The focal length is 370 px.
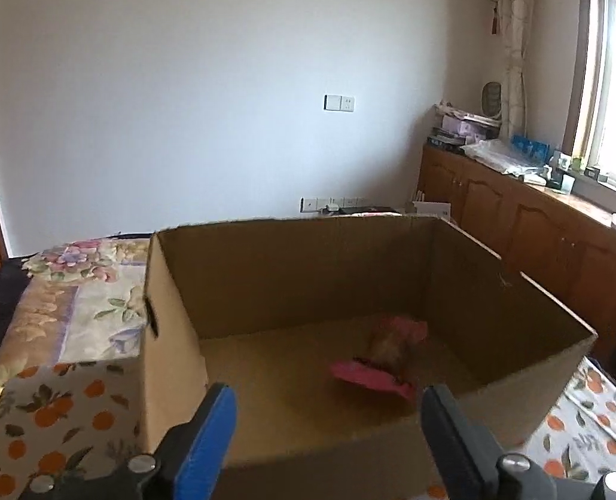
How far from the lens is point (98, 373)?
305mm

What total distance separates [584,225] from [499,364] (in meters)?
1.267

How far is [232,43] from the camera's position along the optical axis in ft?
5.369

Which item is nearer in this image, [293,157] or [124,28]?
[124,28]

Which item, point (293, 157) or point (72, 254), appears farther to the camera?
point (293, 157)

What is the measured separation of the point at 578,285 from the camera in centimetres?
120.8

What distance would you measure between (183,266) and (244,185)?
1.729 m

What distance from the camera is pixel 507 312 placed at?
30.5cm

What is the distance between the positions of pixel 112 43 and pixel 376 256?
1820 mm

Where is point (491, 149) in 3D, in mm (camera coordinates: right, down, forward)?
(937, -553, 1699)

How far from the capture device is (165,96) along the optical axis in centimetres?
165.4

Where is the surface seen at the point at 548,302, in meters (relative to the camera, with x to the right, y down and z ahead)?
(0.203, 0.039, 0.260)

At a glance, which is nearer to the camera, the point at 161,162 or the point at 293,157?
the point at 161,162

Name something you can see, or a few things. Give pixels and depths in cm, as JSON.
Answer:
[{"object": "open cardboard box", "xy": [304, 270], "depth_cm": 37.0}, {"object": "pink snack packet", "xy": [374, 377], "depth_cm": 29.7}]

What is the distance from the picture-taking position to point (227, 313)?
36.4cm

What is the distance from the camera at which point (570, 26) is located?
1.332 m

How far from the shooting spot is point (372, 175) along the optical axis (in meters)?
2.194

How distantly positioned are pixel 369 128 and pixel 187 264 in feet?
6.337
